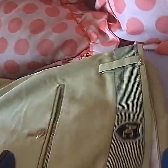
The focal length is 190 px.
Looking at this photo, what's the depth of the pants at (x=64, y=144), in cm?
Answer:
17.0 cm
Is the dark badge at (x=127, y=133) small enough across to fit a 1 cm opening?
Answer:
no
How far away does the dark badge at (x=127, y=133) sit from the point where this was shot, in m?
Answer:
0.157 m
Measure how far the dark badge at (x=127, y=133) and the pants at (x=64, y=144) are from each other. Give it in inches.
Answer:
2.3 in
